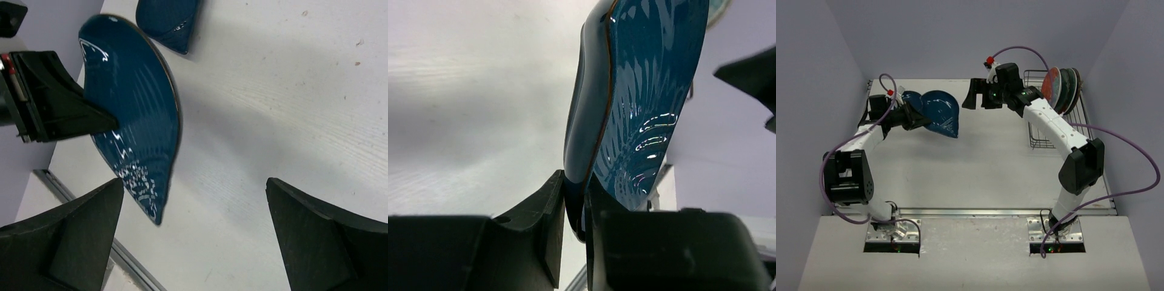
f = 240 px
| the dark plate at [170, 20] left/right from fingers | Left 4.4 centimetres. |
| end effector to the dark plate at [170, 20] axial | 37.7 centimetres. |
